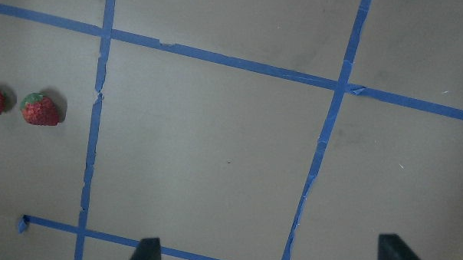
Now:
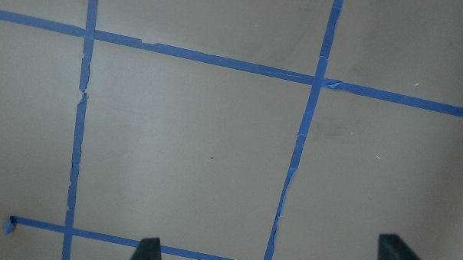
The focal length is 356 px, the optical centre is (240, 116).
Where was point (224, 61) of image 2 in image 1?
[244, 64]
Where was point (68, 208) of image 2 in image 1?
[81, 209]
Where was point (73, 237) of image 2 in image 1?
[86, 238]
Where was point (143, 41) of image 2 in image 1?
[161, 42]
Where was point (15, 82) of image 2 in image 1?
[30, 80]
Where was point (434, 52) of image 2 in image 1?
out of view
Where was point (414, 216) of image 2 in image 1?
[437, 228]
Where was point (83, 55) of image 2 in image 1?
[100, 55]
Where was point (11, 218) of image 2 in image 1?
[24, 217]
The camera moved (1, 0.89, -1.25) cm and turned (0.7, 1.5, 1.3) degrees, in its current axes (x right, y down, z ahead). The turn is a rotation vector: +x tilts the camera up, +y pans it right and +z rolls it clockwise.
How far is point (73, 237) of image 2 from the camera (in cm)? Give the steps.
In image 1: (86, 238)
Lens distortion: small
Corrected for the turn = (86, 238) rotated by (-0.7, -1.5, -1.3) degrees = (77, 248)
Disparity in y = 248 − 237 = 11 px
Pixels from centre = 248 − 116 = 132 px
Depth = (focal length × move down − pixels from centre × move ahead) / disparity = (356 × 0.89 − 132 × (-1.25)) / 11 = (316.84 − (-165)) / 11 = 481.84 / 11 = 43.8 cm
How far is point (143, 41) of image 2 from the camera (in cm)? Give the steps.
In image 1: (161, 42)
Lens distortion: small
Corrected for the turn = (161, 42) rotated by (-0.7, -1.5, -1.3) degrees = (150, 48)
Disparity in x = 150 − 143 = 7 px, too small to triangulate
Estimated depth ≈ 36.9 cm
